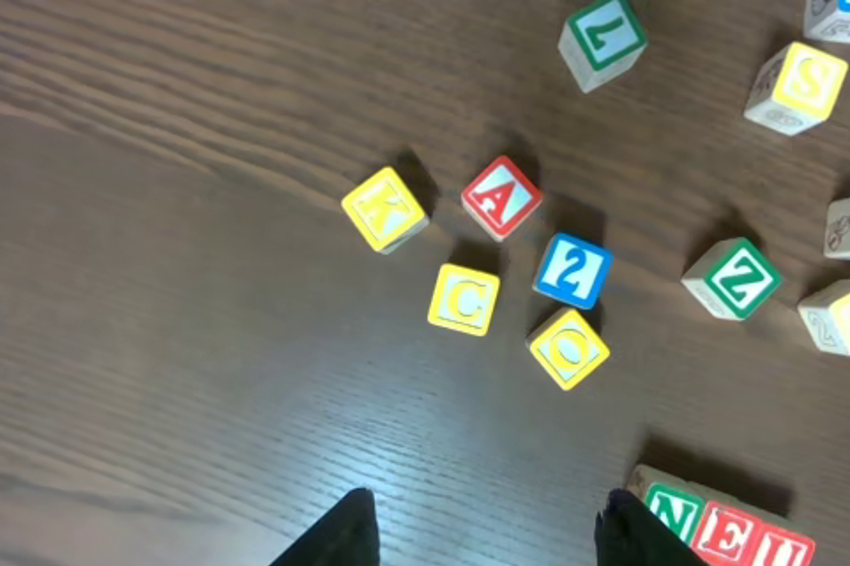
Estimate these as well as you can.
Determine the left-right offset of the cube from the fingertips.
Right by 9 mm

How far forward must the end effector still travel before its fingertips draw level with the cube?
~203 mm

